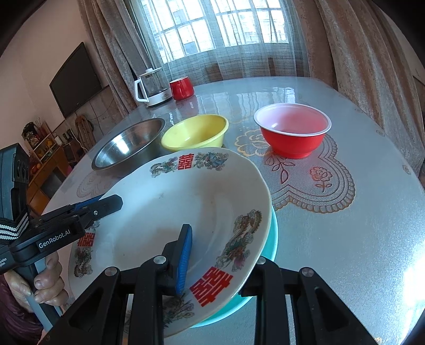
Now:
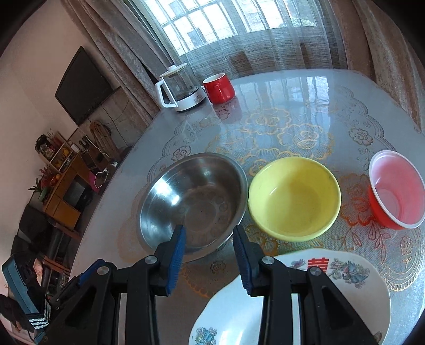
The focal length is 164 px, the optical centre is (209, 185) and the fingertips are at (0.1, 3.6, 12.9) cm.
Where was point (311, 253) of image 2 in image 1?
[183, 152]
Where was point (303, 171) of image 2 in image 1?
[210, 124]
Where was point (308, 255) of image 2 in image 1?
[180, 154]
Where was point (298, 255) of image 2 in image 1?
[174, 155]
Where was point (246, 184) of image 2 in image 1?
[163, 128]
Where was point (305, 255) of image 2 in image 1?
[179, 154]
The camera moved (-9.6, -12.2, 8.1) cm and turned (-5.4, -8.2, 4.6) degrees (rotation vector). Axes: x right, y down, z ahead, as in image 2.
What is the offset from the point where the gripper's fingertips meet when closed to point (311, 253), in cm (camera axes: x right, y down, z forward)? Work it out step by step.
In image 1: (183, 152)
Lens distortion: too large to triangulate
Estimated depth ≈ 11.5 cm
Right of the camera ≈ 9.0 cm
Down from the camera ≈ 6.0 cm
From the fingertips = (right, down, depth) − fingertips = (9.0, 6.0, 11.5) − (0.1, 3.6, 12.9) = (8.9, 2.4, -1.4) cm
Between the fingers? no
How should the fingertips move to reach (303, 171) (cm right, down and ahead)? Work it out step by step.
In image 1: (210, 124)
Lens distortion: too large to triangulate
Estimated depth ≈ 19.6 cm
Right of the camera ≈ 12.8 cm
Down from the camera ≈ -2.0 cm
From the fingertips = (right, down, depth) − fingertips = (12.8, -2.0, 19.6) − (0.1, 3.6, 12.9) = (12.7, -5.6, 6.7) cm
Between the fingers? no
